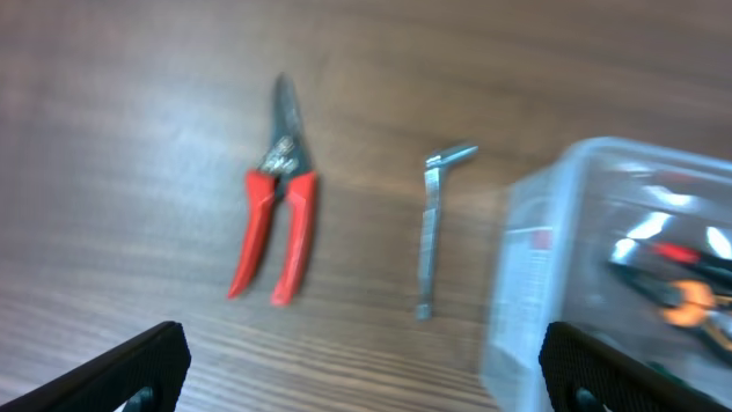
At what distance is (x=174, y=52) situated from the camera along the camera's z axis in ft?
0.96

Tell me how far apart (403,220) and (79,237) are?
24.3 cm

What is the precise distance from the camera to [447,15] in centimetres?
30.9

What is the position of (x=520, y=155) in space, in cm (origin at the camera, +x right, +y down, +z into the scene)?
(12.5, -4.1, 30.3)

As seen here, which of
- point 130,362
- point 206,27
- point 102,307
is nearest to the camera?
point 130,362

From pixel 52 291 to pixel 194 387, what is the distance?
0.410 ft

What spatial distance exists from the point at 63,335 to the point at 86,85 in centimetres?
18.8

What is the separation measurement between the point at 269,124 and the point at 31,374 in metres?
0.25

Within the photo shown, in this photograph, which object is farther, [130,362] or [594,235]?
[594,235]

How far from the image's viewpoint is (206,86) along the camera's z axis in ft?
0.96

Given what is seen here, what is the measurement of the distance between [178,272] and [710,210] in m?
0.43

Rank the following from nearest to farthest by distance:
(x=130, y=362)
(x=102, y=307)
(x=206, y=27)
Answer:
1. (x=130, y=362)
2. (x=102, y=307)
3. (x=206, y=27)

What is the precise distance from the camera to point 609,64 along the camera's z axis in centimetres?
31.4

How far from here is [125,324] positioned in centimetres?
27.4

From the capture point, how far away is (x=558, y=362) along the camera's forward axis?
0.09 m

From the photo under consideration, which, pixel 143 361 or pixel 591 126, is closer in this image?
pixel 143 361

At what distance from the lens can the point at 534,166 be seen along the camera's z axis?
30.2 centimetres

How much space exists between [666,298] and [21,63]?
0.53 metres

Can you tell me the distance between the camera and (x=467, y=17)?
310mm

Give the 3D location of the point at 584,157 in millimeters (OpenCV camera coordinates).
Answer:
(120, -26, 204)

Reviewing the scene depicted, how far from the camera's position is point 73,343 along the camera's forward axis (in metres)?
0.27

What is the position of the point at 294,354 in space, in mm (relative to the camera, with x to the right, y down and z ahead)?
(-53, 111, 280)
